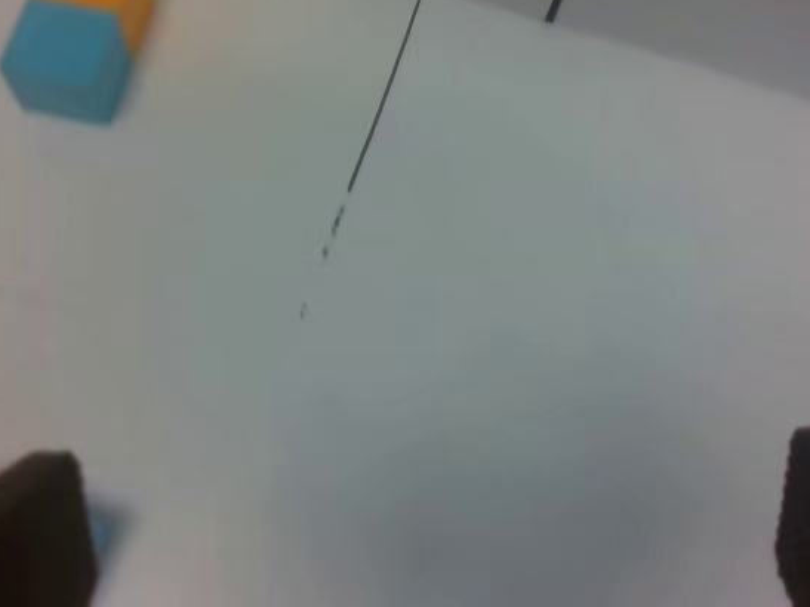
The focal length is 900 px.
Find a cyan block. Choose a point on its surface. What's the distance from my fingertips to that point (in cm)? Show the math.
Where the fingertips would meet: pixel (417, 477), depth ~ 12.0 cm
Cyan block: pixel (64, 62), depth ~ 39.6 cm
Forward = object depth - fingertip depth = 39.6 - 12.0 = 27.6 cm
Right of the fingertips ~ -14.8 cm
Down from the fingertips ~ -11.3 cm
Distance = sqrt(forward**2 + right**2 + down**2) = sqrt(27.6**2 + (-14.8)**2 + (-11.3)**2) = 33.3 cm
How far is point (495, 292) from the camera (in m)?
0.41
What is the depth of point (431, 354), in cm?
39.6
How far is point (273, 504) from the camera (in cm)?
36.7
